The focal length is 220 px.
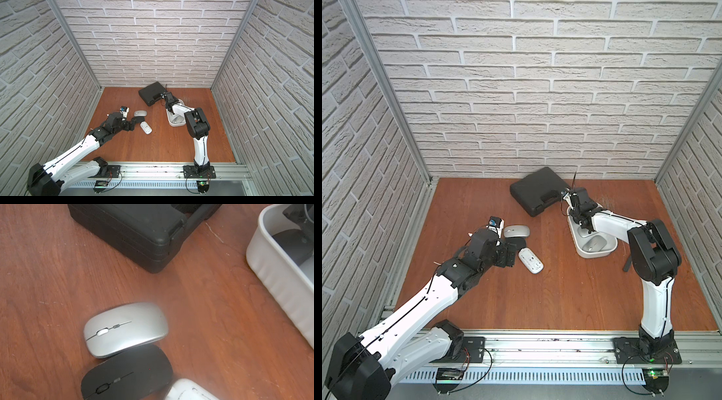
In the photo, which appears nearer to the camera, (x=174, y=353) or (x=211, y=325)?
(x=174, y=353)

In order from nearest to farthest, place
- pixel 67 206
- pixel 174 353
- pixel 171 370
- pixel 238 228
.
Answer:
pixel 171 370, pixel 174 353, pixel 67 206, pixel 238 228

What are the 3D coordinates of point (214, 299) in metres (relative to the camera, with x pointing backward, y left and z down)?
(-0.349, -0.087, -0.001)

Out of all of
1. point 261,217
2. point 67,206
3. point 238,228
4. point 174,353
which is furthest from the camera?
point 238,228

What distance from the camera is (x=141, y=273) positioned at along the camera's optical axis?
0.356 metres

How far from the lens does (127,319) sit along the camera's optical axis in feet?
0.912

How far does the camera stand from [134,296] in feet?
1.085

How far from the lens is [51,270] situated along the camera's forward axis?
0.336 metres

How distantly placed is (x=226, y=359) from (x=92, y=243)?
0.273 meters

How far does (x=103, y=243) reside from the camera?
37.9 cm

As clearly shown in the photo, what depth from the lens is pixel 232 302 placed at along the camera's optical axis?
1.150 feet

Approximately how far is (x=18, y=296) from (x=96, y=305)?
112 millimetres

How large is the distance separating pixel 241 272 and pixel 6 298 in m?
0.364

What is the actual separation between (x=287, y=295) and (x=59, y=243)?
1.177ft

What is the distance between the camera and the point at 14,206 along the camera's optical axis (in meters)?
0.401

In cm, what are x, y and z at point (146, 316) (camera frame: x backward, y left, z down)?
(-28.8, 1.4, 1.9)

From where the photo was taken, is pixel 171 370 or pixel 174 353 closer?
pixel 171 370

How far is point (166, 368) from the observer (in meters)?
0.258

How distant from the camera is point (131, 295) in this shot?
13.01 inches

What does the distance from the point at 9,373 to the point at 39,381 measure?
38mm

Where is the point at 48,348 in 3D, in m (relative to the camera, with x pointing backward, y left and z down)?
(-0.267, 0.141, 0.057)

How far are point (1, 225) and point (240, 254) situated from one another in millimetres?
408

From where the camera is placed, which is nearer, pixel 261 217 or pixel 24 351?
pixel 24 351
